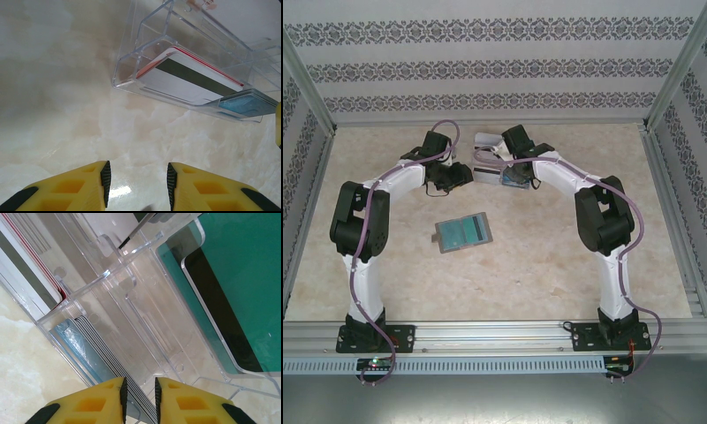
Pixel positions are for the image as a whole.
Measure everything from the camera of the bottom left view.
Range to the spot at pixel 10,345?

12.2 centimeters.

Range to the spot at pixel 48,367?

13.2 centimeters.

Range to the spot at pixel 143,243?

15.9 centimeters.

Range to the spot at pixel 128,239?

15.3 centimeters.

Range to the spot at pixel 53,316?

13.2 centimeters.

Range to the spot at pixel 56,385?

13.4 centimeters.

